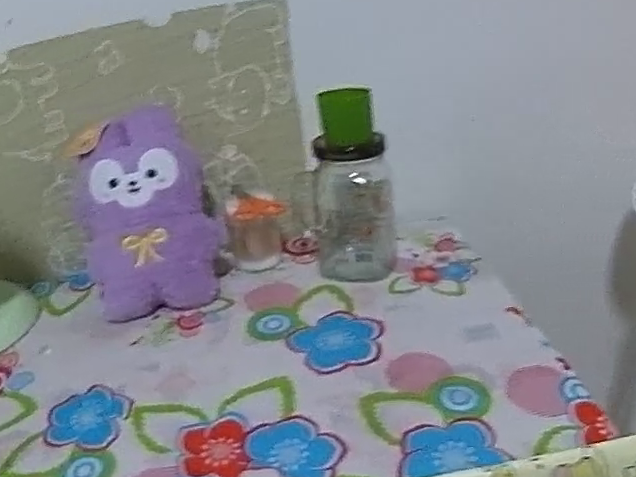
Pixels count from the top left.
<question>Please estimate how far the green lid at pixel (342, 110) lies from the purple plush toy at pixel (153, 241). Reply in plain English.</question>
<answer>Approximately 21.7cm.</answer>
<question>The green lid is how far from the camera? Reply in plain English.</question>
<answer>That's 53.3cm.</answer>
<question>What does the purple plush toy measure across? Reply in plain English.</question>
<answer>I'd say 12.5cm.</answer>
